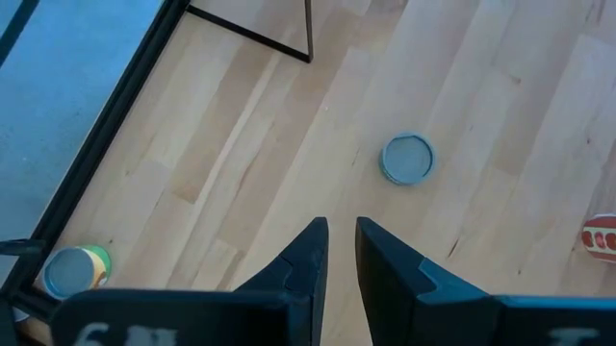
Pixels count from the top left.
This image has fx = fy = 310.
**Estimate how far from the lens the spot at <110, 104> is.**
42.1cm

**Now determine: the spot at <235, 144> or the spot at <19, 27>, which is farther from the camera?**
The spot at <19, 27>

**For this image, determine the depth of the spot at <372, 88>.**
43.1cm

**Depth reading at the spot at <97, 268>?**
38.6cm

**Estimate how far from the lens the spot at <292, 146> is.**
42.4cm

**Give the depth of the spot at <58, 239> relative to the camera.**
41.6cm

**In the actual world, the spot at <372, 88> is how far from the spot at <97, 268>?**
42.7cm

